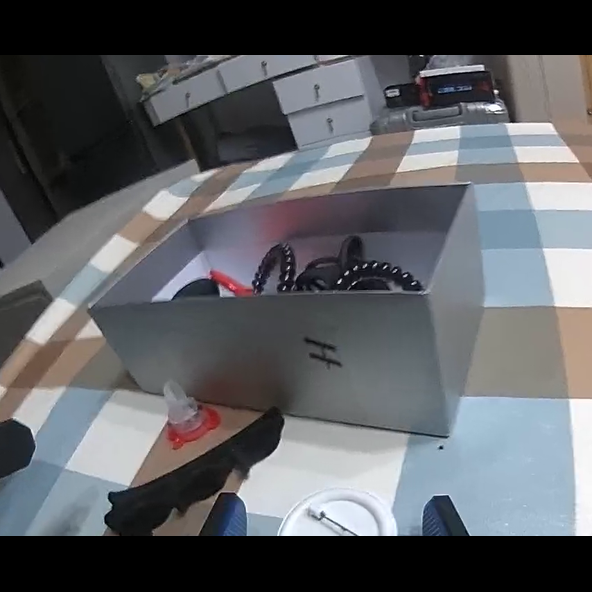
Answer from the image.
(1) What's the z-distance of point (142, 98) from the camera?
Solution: The depth is 1.82m.
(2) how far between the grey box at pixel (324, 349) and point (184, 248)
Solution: Best guess: 0.16m.
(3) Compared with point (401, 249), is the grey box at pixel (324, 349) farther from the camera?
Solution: No
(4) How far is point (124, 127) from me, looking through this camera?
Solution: Maybe 1.85m.
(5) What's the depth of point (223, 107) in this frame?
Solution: About 2.13m from the camera.
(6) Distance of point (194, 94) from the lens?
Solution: Estimated at 1.70m.
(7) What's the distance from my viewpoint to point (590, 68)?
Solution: Its depth is about 1.47m.
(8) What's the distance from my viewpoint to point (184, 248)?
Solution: About 0.28m from the camera.
